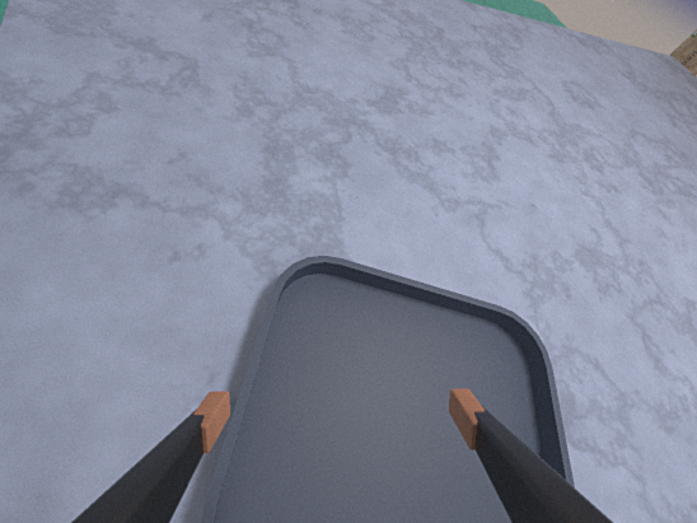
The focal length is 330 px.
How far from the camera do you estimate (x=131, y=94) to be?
0.364 meters

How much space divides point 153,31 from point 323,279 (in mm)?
402

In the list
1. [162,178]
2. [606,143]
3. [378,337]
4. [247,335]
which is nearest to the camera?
[247,335]

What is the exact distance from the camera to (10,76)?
32.9 centimetres

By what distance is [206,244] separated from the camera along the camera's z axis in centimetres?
29.6

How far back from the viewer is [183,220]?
0.302 metres

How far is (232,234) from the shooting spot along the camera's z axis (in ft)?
1.014

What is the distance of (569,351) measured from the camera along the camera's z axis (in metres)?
0.356

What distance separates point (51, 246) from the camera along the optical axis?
0.256 m

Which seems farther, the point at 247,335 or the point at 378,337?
the point at 378,337

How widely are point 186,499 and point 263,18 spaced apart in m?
0.619

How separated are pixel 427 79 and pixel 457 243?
34.7 centimetres

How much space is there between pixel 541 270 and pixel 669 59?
4.395 feet

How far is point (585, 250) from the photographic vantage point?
1.515 ft

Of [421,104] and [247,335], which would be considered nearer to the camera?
[247,335]

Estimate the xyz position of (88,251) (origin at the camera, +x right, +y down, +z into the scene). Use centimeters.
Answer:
(-20.9, -0.7, 26.2)

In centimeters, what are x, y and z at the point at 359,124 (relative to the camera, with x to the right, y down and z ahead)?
(1.4, -18.5, 45.8)

